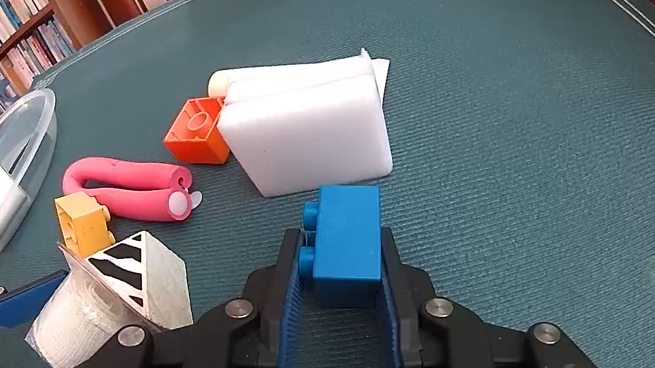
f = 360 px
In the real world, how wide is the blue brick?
About 1.9 cm.
